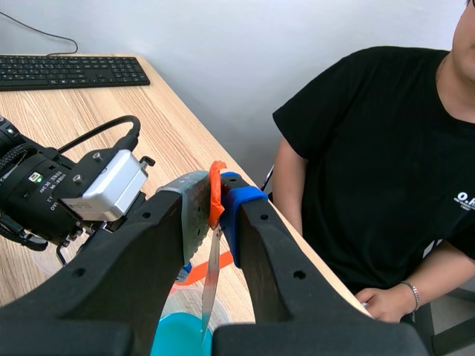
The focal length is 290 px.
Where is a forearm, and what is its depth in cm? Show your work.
Location: (289, 165)
Edges: (272, 185), (303, 187)
Span in the image = √((303 − 272)² + (187 − 185)²) = 31 px
Actual span ≈ 7.9 cm
Distance = focal length × actual span / span in the image = 290 × 7.9 / 31 = 73.9 cm
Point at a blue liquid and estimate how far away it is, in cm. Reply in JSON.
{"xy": [179, 330], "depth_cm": 33.6}
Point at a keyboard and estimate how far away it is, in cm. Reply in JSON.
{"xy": [22, 72], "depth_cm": 60.2}
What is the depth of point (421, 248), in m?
0.647
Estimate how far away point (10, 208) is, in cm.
21.6
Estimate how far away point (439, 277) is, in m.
0.644
